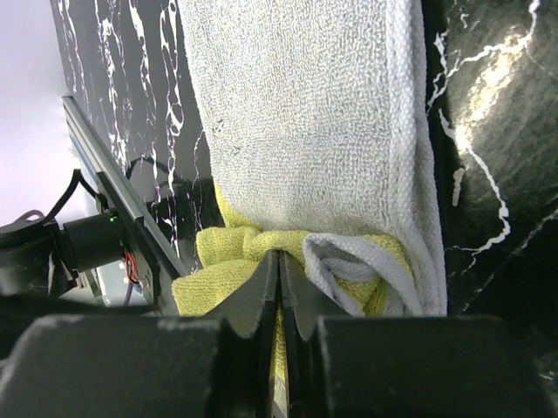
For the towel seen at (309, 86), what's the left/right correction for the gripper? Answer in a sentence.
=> Taken left-right from the claw, the towel seen at (309, 86) is located 1.2 centimeters to the right.
